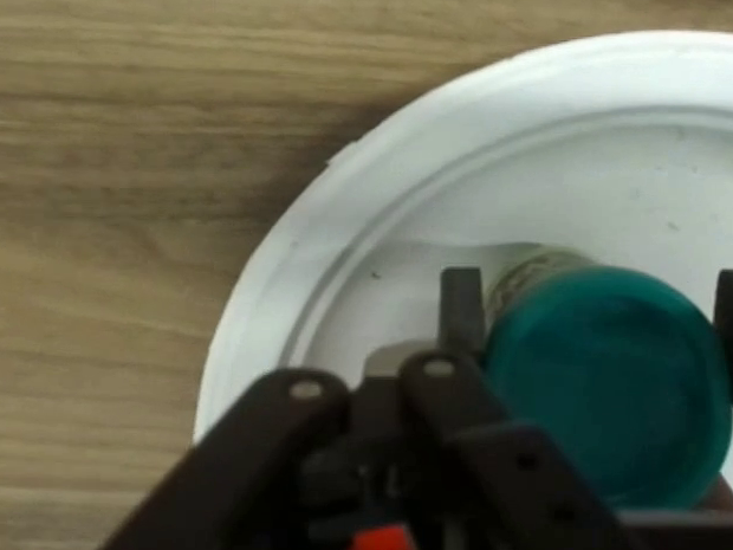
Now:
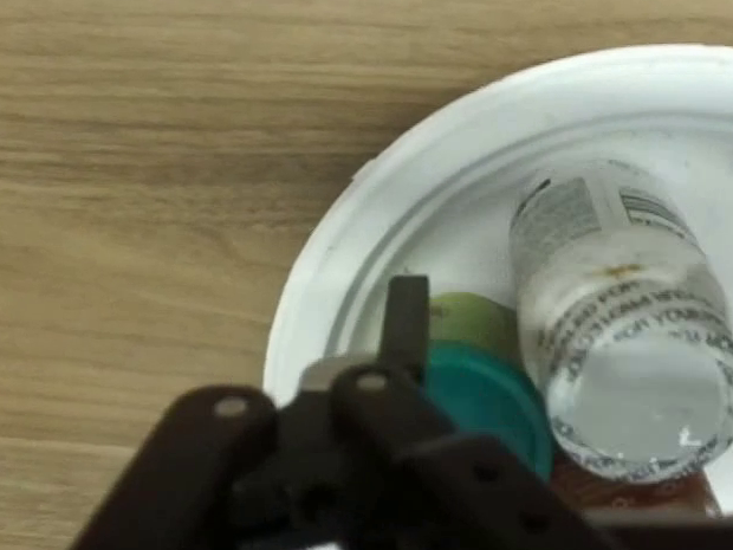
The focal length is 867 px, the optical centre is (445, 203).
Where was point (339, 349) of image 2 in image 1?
[287, 365]
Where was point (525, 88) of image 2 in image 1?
[518, 59]
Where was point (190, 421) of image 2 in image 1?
on the gripper
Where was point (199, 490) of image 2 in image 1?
on the gripper
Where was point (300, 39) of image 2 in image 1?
out of view
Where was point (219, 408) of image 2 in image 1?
on the gripper
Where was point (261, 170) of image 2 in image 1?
[195, 154]
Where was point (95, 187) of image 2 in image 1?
out of view
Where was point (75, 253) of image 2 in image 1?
out of view
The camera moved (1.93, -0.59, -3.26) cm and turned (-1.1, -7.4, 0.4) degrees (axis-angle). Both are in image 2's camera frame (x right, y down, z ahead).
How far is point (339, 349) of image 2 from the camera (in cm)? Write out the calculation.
In image 1: (287, 365)
Lens distortion: small
With the camera's turn undone = (287, 365) rotated by (1.1, 7.4, -0.4) degrees = (402, 346)
Parallax in x = 402 − 339 = 63 px
Pixels from centre = 402 − 445 = -43 px
Depth = (focal length × move right − pixels from centre × move ahead) ÷ parallax = (867 × 1.93 − (-43) × (-3.26)) ÷ 63 = (1673.31 − 140.18) ÷ 63 = 1533.13 ÷ 63 = 24.3 cm
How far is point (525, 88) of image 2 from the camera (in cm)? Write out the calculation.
In image 1: (518, 59)
Lens distortion: small
With the camera's turn undone = (518, 59) rotated by (1.1, 7.4, -0.4) degrees = (632, 38)
Parallax in x = 632 − 525 = 107 px
Pixels from centre = 632 − 445 = 187 px
Depth = (focal length × move right − pixels from centre × move ahead) ÷ parallax = (867 × 1.93 − 187 × (-3.26)) ÷ 107 = (1673.31 − (-609.62)) ÷ 107 = 2282.93 ÷ 107 = 21.3 cm
